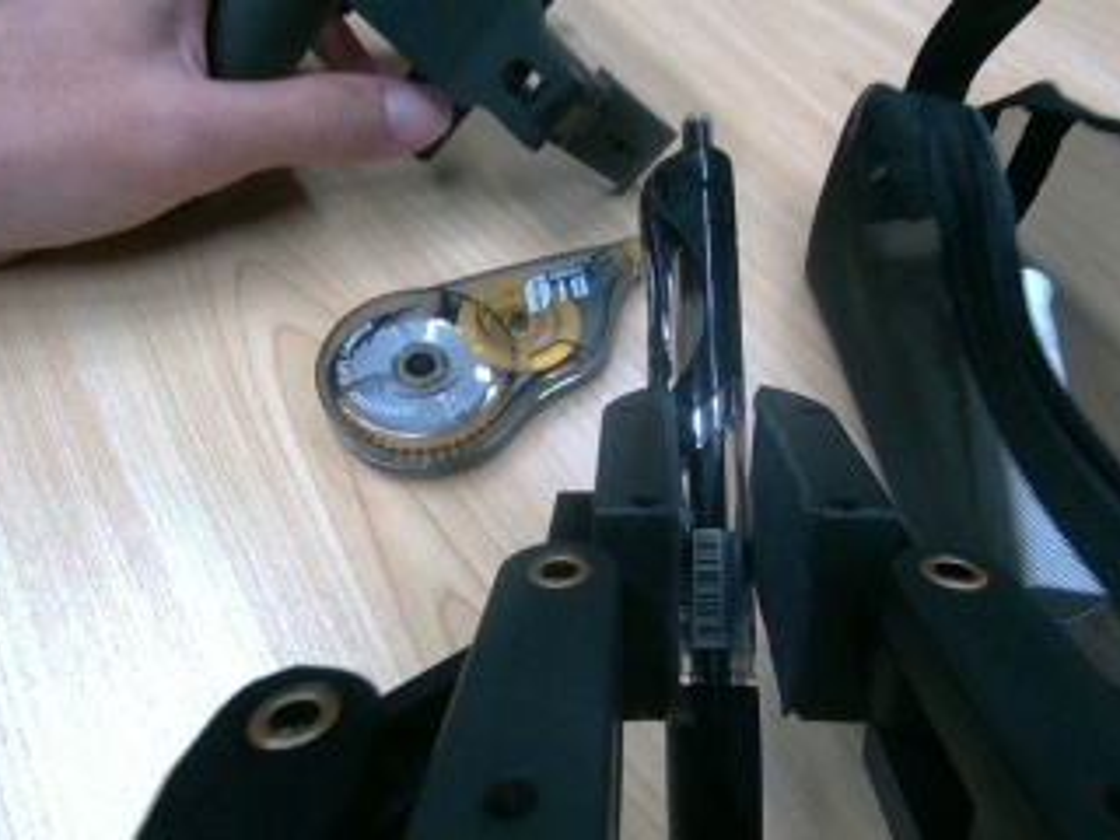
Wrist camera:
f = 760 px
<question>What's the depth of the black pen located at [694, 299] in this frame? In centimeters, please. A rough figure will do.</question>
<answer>12 cm</answer>
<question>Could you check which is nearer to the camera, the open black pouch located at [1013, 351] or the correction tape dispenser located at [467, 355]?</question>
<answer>the open black pouch</answer>
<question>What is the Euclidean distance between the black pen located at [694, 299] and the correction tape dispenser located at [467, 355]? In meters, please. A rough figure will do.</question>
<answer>0.08 m</answer>
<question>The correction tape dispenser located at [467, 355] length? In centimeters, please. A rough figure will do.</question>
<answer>7 cm</answer>
